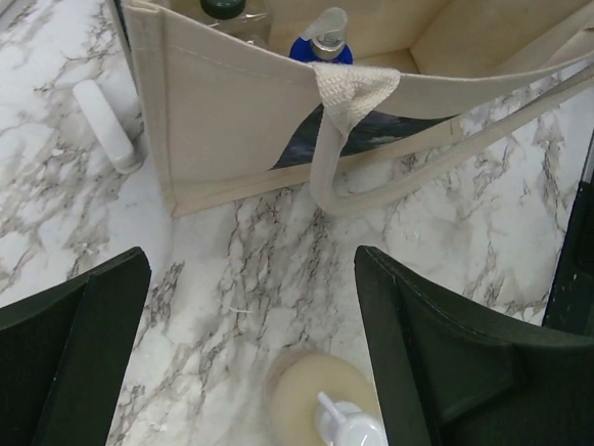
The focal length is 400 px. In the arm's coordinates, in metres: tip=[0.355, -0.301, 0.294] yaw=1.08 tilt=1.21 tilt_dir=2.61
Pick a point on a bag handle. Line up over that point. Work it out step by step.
Bag handle: pixel (347, 90)
Going straight down, the gripper lands at: (237, 313)
Error right in the picture ≈ 0.037 m
Error up in the picture ≈ 0.063 m
Picture right, in the arm's axes = (cos(yaw), sin(yaw)) = (cos(1.08), sin(1.08)) = (0.471, 0.882)
Picture up, in the arm's axes = (-sin(yaw), cos(yaw)) = (-0.882, 0.471)
Move = error right × picture right + error up × picture up = 0.037 × (0.471, 0.882) + 0.063 × (-0.882, 0.471) = (-0.038, 0.062) m
New position = tip + move = (0.355, -0.301) + (-0.038, 0.062) = (0.317, -0.239) m
Length of the move = √((-0.038)² + 0.062²) = 0.073 m
Lined up already (within 0.02 m)? 0.073 ≥ 0.02, so no
